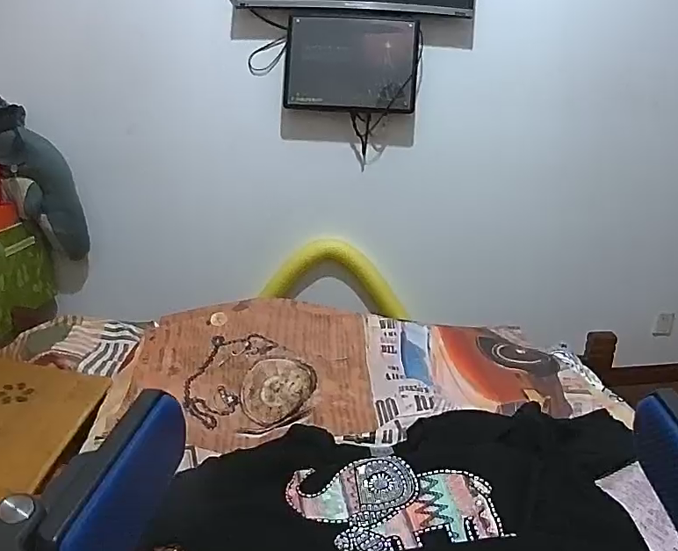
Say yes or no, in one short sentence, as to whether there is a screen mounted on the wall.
Yes, there is a screen mounted on the wall.
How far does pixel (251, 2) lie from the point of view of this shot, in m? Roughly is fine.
Looks like 1.5 meters.
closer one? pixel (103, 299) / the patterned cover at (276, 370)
Going with the patterned cover at (276, 370).
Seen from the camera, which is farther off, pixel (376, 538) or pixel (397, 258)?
Pixel (397, 258) lies farther out.
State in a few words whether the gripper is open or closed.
Wide open
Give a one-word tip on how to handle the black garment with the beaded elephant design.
Gently
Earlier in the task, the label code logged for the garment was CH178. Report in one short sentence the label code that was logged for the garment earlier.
The label code logged for the garment was CH178.
